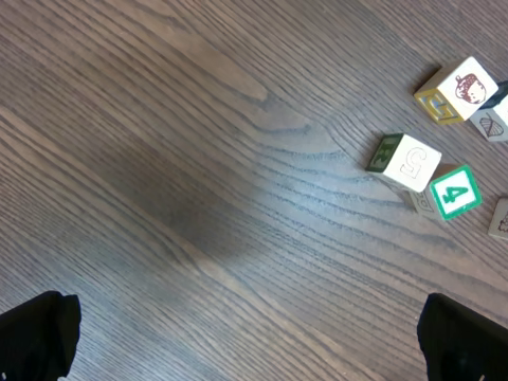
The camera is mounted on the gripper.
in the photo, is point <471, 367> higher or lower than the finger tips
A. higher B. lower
B
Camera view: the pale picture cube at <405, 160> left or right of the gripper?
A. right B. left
A
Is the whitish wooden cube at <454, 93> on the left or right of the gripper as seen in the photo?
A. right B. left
A
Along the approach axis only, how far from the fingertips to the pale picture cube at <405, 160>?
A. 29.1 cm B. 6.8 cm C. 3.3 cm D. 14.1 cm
D
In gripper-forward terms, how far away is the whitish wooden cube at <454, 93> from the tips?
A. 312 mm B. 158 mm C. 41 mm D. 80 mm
B
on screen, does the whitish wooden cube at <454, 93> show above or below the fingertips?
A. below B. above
B
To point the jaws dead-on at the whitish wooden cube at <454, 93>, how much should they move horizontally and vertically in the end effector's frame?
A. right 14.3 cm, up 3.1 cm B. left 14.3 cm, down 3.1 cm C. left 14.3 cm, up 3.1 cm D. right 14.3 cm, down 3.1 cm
A
